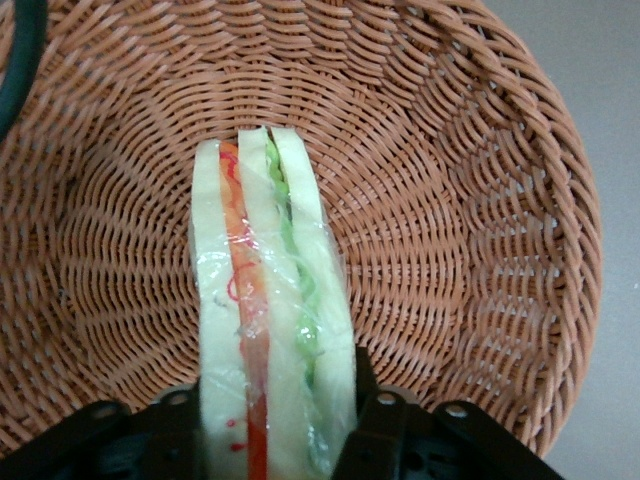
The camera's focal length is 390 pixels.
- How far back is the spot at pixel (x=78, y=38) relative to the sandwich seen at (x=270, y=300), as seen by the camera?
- Approximately 40mm
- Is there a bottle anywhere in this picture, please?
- No, there isn't a bottle.
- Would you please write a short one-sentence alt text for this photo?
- A black gripper reaches toward a sandwich in clear plastic wrap over a round woven basket.
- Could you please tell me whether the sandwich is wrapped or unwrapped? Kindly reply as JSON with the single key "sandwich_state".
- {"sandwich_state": "wrapped"}
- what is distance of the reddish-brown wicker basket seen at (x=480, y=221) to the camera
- Approximately 188mm
